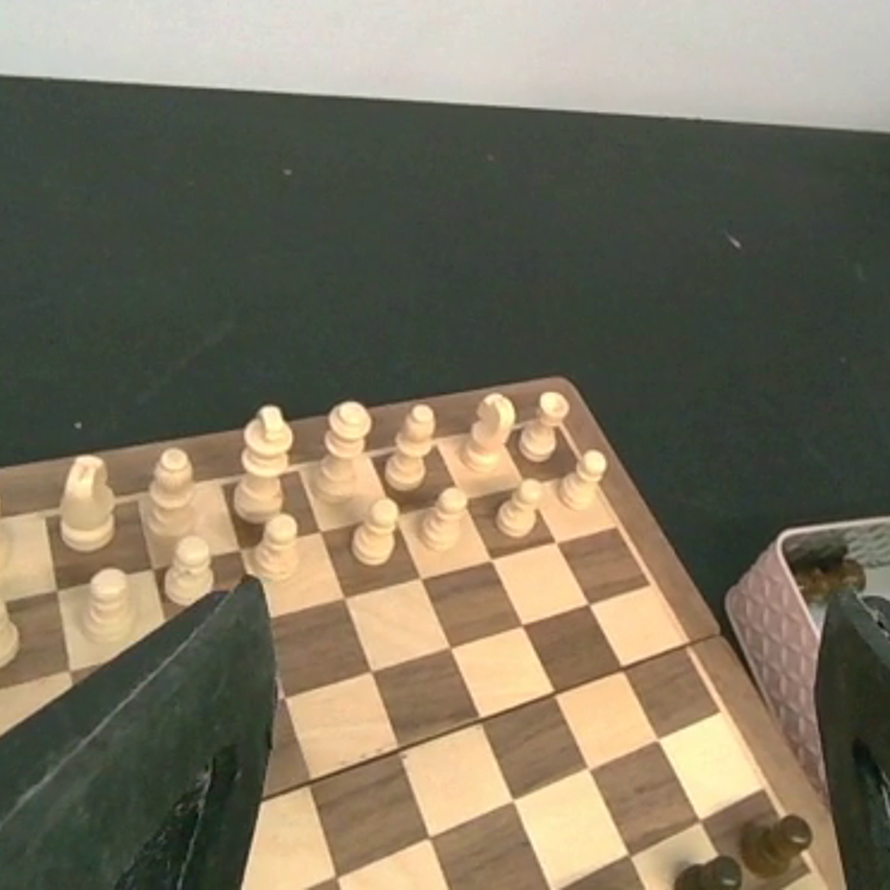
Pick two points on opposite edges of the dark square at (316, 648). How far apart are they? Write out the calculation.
Physical size ≈ 2.7 cm
Edge pixels: (305, 610), (327, 684)
Size in pixels = √((327 - 305)² + (684 - 610)²) = 77 px
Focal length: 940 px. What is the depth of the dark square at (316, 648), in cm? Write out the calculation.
Distance from the camera = focal length × physical size / size in pixels = 940 × 2.7 / 77 = 33.0 cm
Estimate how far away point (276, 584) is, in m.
0.338
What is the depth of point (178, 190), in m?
0.509
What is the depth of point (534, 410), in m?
0.438
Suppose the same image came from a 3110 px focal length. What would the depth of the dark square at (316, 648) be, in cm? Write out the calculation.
Distance from the camera = focal length × physical size / size in pixels = 3110 × 2.7 / 77 = 109.1 cm
